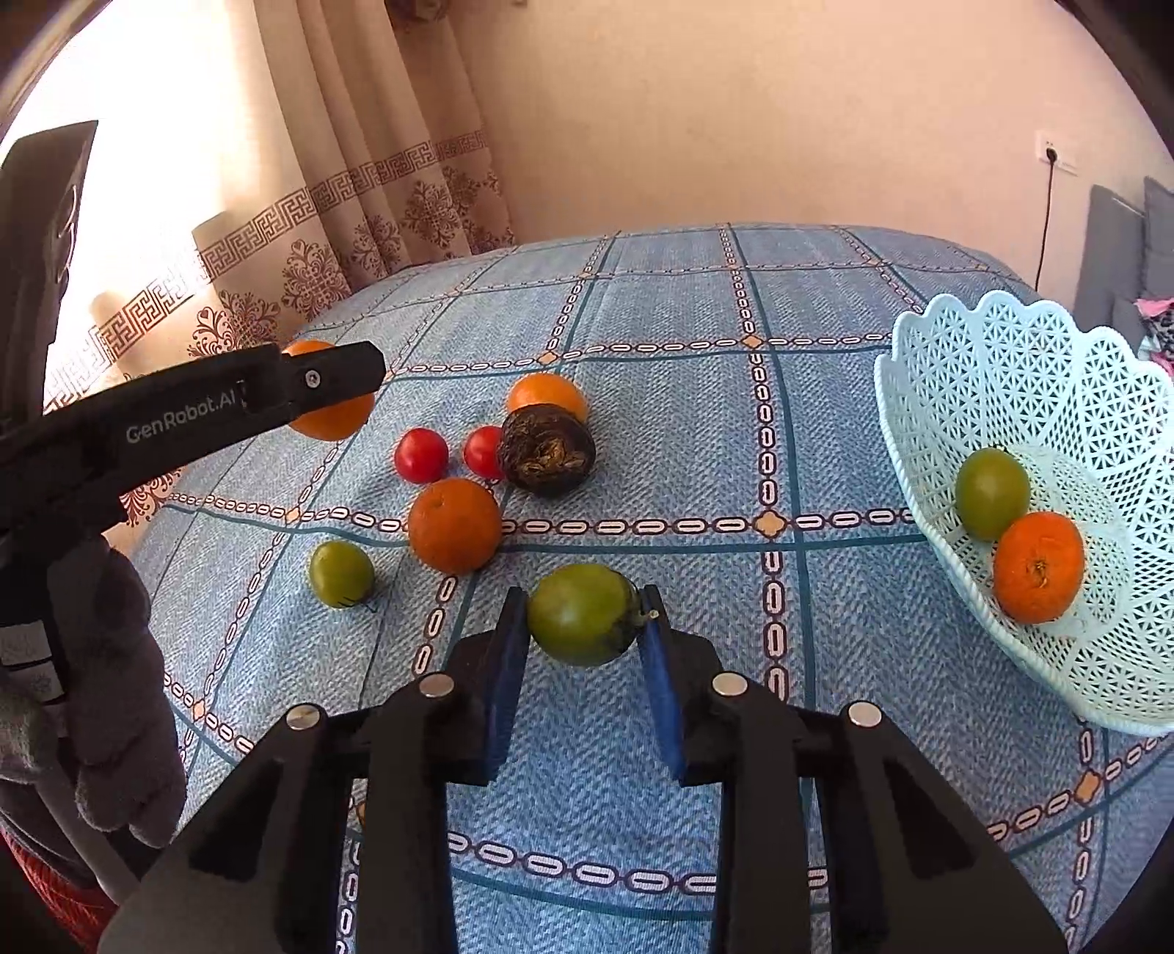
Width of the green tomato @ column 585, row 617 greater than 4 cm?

no

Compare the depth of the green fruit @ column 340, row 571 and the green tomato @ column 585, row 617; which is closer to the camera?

the green tomato

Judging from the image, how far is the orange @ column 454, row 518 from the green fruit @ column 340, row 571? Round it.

roughly 6 cm

